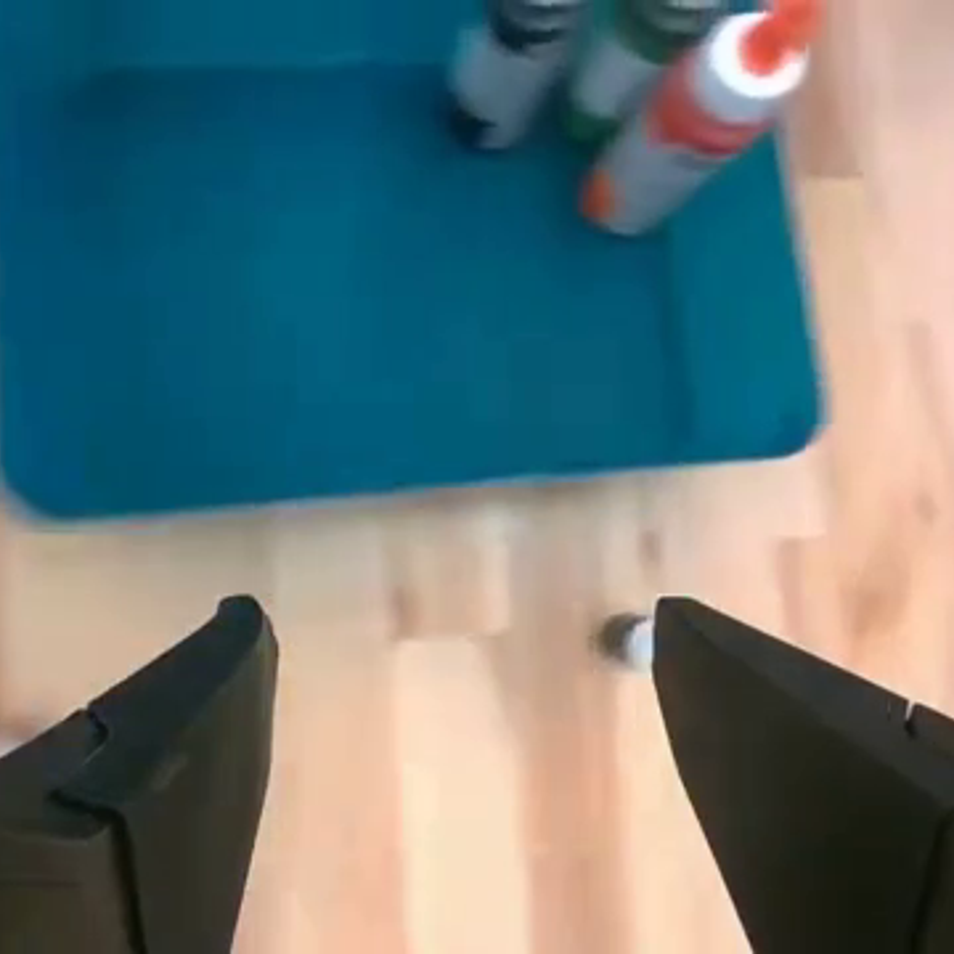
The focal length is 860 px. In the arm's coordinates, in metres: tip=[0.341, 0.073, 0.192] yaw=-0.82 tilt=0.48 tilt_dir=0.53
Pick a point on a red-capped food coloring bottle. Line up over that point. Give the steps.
Red-capped food coloring bottle: pixel (719, 94)
Spot straight below the gripper: (347, 595)
Error right in the picture ≈ 0.103 m
Error up in the picture ≈ 0.147 m
Picture right, in the arm's axes = (cos(yaw), sin(yaw)) = (cos(-0.82), sin(-0.82)) = (0.682, -0.731)
Picture up, in the arm's axes = (-sin(yaw), cos(yaw)) = (0.731, 0.682)
Move = error right × picture right + error up × picture up = 0.103 × (0.682, -0.731) + 0.147 × (0.731, 0.682) = (0.178, 0.025) m
Target = tip + move = (0.341, 0.073) + (0.178, 0.025) = (0.519, 0.098) m
Distance to move = √(0.178² + 0.025²) = 0.180 m
Already lined up (within 0.02 m)? 0.180 ≥ 0.02, so no
